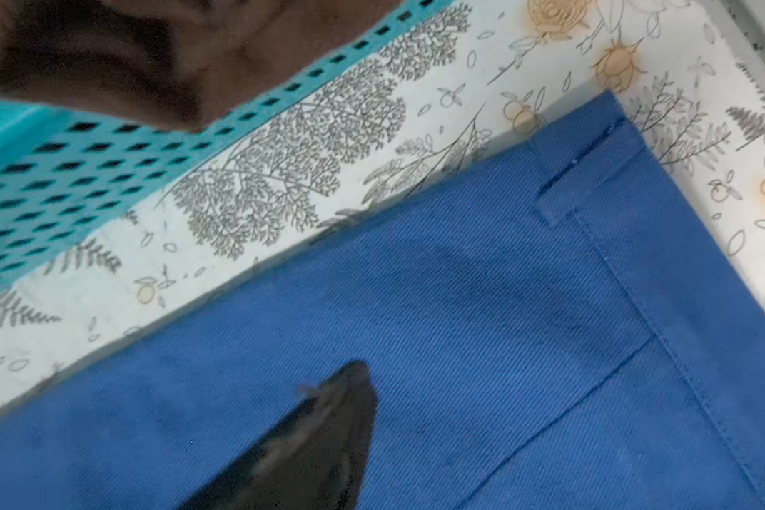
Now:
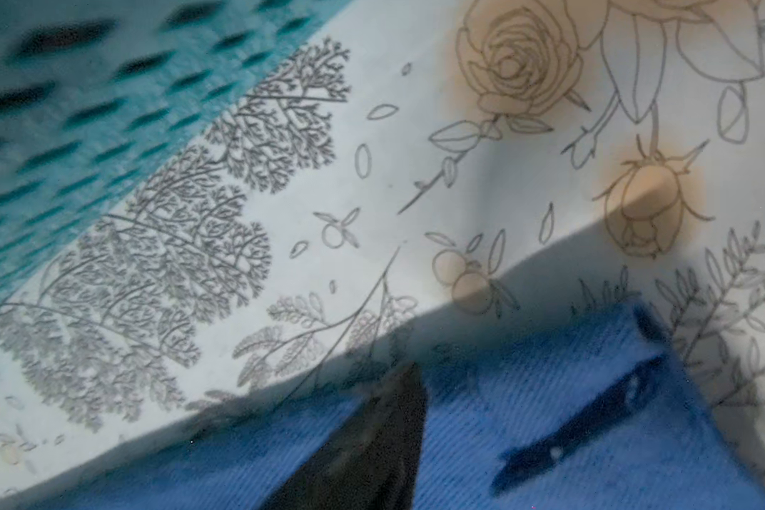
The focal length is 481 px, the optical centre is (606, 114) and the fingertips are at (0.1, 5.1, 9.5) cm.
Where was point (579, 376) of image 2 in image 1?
[585, 123]
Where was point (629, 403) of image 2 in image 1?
[610, 131]
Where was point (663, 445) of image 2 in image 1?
[627, 152]
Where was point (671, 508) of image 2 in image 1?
[630, 201]
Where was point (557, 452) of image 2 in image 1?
[573, 161]
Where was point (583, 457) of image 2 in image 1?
[585, 160]
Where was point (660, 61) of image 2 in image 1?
[621, 6]
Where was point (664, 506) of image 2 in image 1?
[626, 200]
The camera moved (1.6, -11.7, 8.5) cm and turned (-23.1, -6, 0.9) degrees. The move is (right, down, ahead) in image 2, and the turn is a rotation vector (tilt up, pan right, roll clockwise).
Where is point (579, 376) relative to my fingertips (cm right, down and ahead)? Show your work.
Match in image 1: (585, 123)
Lens distortion: small
Without the rotation = (585, 123) rotated by (23.1, 6, -0.9) degrees = (635, -81)
Shift in y = -81 − 376 = -457 px
Pixels from centre = -81 − 114 = -195 px
Depth = (focal length × move down − pixels from centre × move ahead) / shift = (481 × (-11.7) − (-195) × 8.5) / (-457) = (-5627.7 − (-1657.5)) / (-457) = -3970.2 / (-457) = 8.7 cm
Right of the camera ≈ -0.5 cm
Down from the camera ≈ 4.4 cm
From the fingertips = (right, down, depth) − fingertips = (-0.5, 4.4, 8.7) − (0.1, 5.1, 9.5) = (-0.6, -0.7, -0.8) cm
Between the fingers? yes
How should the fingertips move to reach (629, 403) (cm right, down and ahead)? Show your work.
Match in image 1: (610, 131)
Lens distortion: small
Without the rotation = (610, 131) rotated by (23.1, 6, -0.9) degrees = (662, -73)
Shift in y = -73 − 403 = -476 px
Pixels from centre = -73 − 114 = -187 px
Depth = (focal length × move down − pixels from centre × move ahead) / shift = (481 × (-11.7) − (-187) × 8.5) / (-476) = (-5627.7 − (-1589.5)) / (-476) = -4038.2 / (-476) = 8.5 cm
Right of the camera ≈ 0.4 cm
Down from the camera ≈ 4.8 cm
From the fingertips = (right, down, depth) − fingertips = (0.4, 4.8, 8.5) − (0.1, 5.1, 9.5) = (0.3, -0.3, -1.0) cm
Between the fingers? yes
